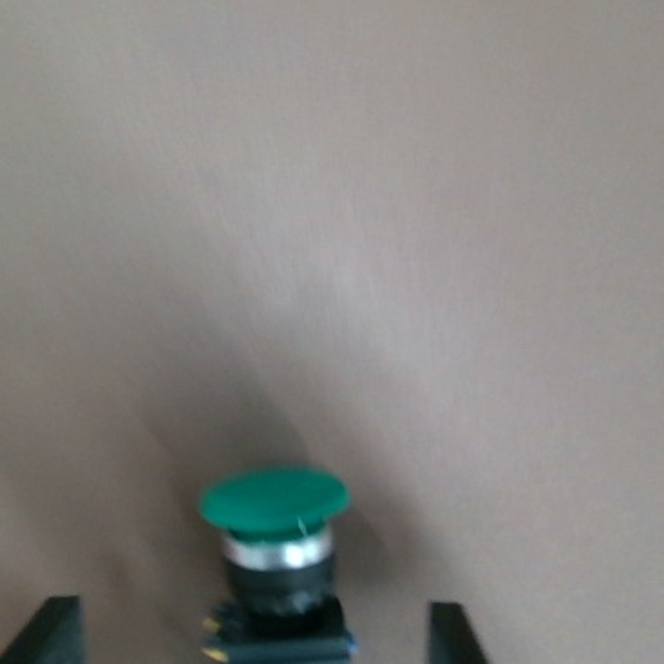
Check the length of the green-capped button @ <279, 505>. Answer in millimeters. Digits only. 39
